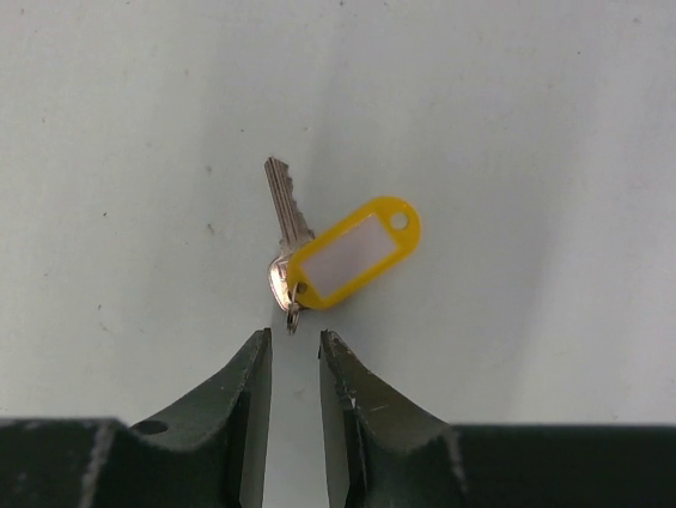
In this image, is the small yellow-headed metal key less than 9 centimetres from the tips of the fingers? (Y/N) Y
